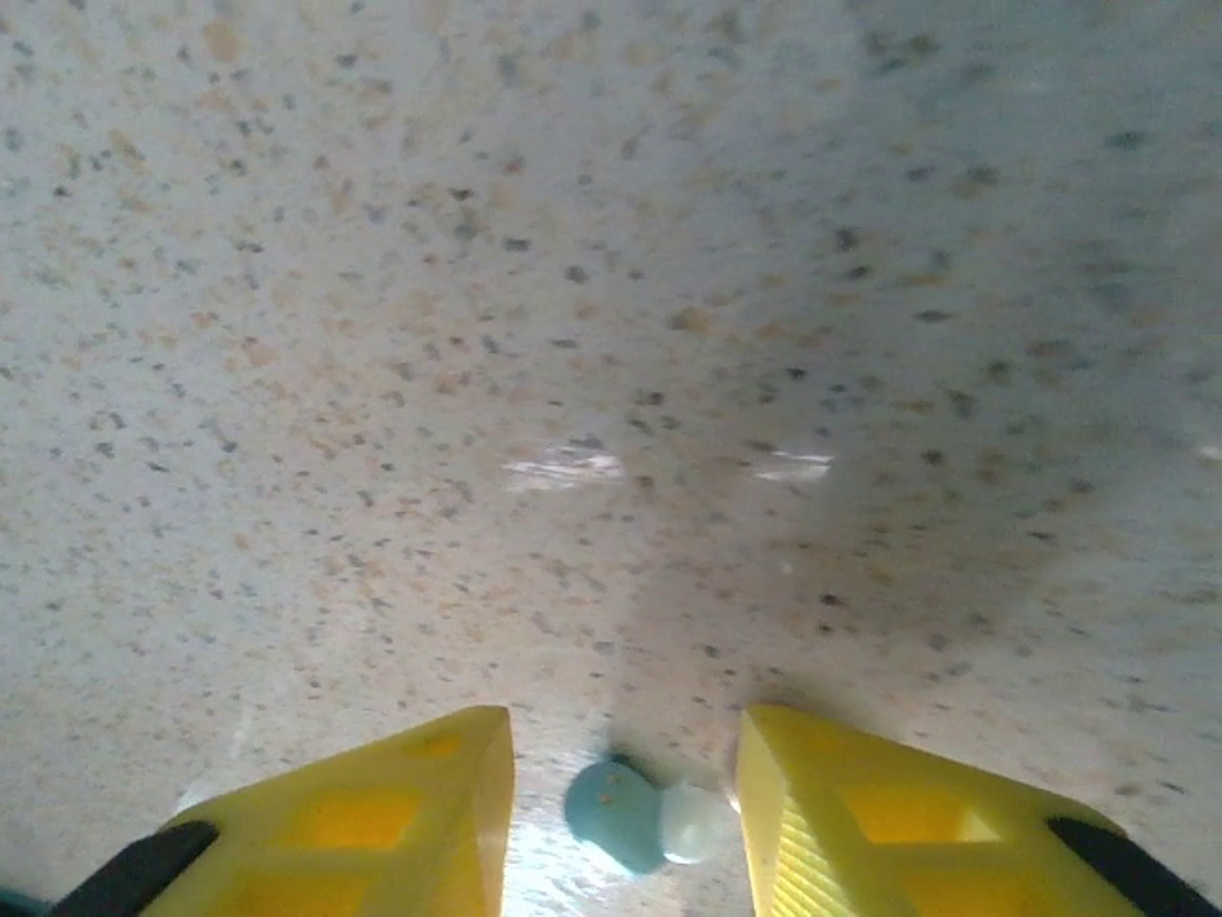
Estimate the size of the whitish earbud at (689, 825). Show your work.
Physical span ≈ 1.3 cm
Edges: (680, 864), (699, 788)
Apparent span = √((699 − 680)² + (864 − 788)²) = 78 px
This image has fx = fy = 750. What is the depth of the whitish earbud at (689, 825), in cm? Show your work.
Depth = focal length × physical span ÷ apparent span = 750 × 1.3 ÷ 78 = 12.5 cm
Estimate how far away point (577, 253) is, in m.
0.08
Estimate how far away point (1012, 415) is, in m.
0.08
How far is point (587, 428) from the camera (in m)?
0.10
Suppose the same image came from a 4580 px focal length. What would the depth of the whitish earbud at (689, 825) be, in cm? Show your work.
Depth = focal length × physical span ÷ apparent span = 4580 × 1.3 ÷ 78 = 76.3 cm
